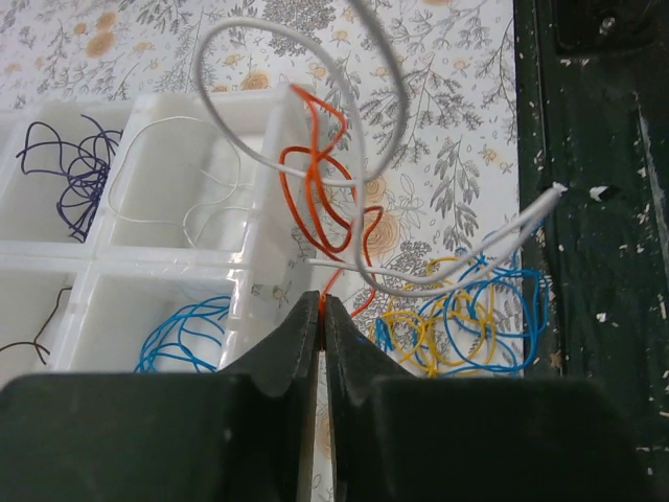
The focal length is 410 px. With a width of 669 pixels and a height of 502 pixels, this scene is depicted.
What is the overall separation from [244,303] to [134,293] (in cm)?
10.6

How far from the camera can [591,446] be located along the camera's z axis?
1.19 inches

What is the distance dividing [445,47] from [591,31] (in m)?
0.115

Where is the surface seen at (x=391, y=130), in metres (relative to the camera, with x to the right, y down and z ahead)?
(0.056, -0.107, 0.352)

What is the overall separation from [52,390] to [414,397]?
2.9 centimetres

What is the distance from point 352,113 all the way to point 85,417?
1.185ft

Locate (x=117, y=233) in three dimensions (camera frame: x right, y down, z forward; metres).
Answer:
(-0.147, -0.015, 0.287)

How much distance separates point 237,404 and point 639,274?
0.319m

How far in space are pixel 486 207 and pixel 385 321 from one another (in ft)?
0.378

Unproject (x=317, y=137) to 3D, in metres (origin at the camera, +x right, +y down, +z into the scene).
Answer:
(-0.008, -0.103, 0.359)

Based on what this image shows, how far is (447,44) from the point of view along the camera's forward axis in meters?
0.369

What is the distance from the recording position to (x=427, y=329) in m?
0.286

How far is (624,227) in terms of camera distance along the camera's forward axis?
0.281 m

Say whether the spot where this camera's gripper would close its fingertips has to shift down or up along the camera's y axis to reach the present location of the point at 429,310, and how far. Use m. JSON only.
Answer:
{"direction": "down", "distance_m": 0.021}

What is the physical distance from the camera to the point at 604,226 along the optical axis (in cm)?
28.5

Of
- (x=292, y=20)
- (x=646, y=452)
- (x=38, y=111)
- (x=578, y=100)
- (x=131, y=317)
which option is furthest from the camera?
(x=292, y=20)

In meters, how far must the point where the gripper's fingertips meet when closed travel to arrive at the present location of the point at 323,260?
0.173

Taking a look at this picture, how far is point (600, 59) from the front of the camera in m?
0.329

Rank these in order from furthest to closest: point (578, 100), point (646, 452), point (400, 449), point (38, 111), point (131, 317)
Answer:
1. point (38, 111)
2. point (578, 100)
3. point (131, 317)
4. point (646, 452)
5. point (400, 449)

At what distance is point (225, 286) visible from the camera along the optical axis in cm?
25.9

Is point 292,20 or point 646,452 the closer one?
point 646,452

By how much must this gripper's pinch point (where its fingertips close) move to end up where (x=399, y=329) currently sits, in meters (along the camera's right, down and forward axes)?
(0.054, 0.035, 0.142)

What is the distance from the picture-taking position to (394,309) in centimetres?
29.8

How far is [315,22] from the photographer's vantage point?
1.381ft

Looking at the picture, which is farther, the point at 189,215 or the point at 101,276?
the point at 189,215

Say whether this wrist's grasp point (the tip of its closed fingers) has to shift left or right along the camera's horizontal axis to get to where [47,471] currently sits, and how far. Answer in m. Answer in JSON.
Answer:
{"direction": "left", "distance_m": 0.019}

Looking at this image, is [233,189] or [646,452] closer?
[646,452]
